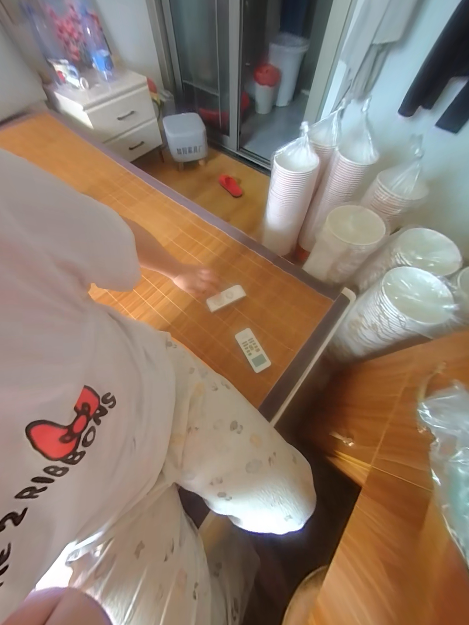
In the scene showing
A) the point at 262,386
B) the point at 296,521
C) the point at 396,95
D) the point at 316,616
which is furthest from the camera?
the point at 396,95

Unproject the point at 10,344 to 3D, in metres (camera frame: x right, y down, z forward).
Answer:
(-0.151, 0.021, 0.134)

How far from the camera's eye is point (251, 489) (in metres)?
0.358

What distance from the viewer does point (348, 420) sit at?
0.502m

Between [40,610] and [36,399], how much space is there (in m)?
0.294

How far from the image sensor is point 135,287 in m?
0.695

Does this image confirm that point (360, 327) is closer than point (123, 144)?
Yes

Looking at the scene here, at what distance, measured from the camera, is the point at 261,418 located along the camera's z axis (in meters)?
0.429

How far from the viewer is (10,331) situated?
0.439ft

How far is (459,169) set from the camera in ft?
2.953

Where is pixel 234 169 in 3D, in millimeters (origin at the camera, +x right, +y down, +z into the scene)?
(-3, -1139, 1578)

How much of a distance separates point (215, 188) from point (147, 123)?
582 mm

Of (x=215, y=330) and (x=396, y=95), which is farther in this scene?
(x=396, y=95)

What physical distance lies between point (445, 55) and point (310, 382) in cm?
133.9

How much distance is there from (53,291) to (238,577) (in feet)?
2.417

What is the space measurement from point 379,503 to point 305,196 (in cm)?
91.1

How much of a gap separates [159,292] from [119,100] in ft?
4.544

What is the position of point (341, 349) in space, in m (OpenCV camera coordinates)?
(0.401, 0.137, 0.744)

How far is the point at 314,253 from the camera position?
683 mm

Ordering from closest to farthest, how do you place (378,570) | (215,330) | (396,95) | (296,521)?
(378,570) < (296,521) < (215,330) < (396,95)

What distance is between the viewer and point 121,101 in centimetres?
120.6

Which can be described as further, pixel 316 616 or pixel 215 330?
pixel 215 330

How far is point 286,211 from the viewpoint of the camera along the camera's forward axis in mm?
882
